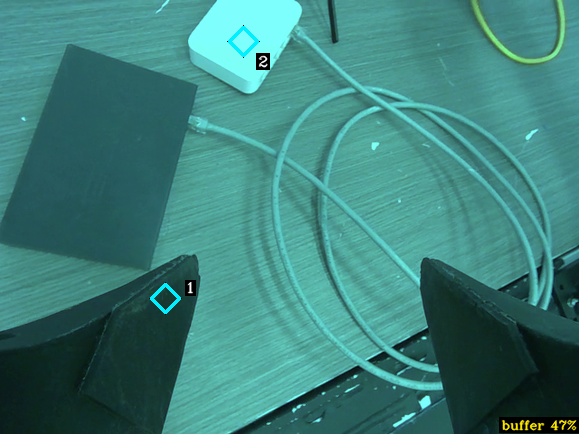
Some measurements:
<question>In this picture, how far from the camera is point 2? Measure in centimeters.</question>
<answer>approximately 35 centimetres</answer>
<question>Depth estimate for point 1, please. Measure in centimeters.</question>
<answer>approximately 12 centimetres</answer>
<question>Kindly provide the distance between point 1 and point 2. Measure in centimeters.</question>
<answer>approximately 29 centimetres</answer>
